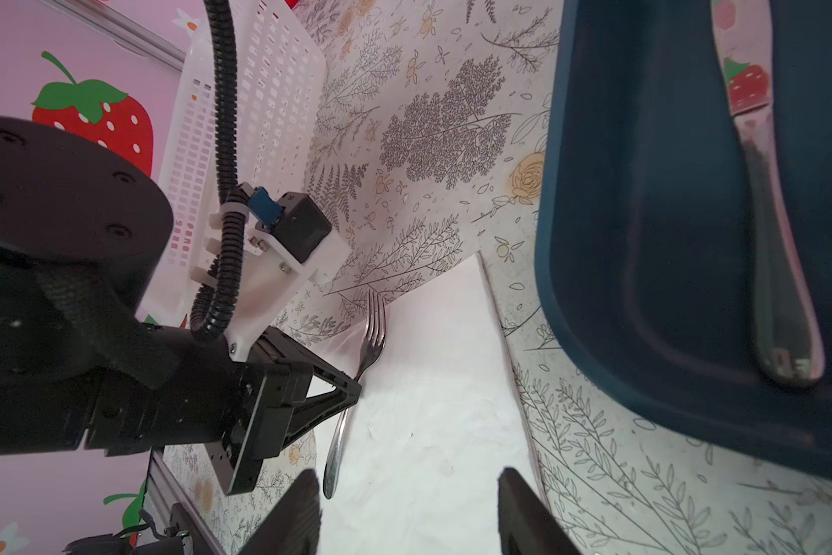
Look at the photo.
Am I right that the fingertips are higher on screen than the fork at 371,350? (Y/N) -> N
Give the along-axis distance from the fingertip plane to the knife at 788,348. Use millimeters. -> 33 mm
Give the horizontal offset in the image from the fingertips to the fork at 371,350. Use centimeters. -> left: 2.7 cm
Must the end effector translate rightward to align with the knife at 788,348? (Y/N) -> Y
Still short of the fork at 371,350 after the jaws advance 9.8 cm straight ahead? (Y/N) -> Y
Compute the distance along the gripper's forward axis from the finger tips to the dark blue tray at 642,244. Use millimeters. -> 83 mm
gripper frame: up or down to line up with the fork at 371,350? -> down
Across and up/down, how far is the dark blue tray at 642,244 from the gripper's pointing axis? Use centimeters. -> right: 10.6 cm, up: 3.8 cm
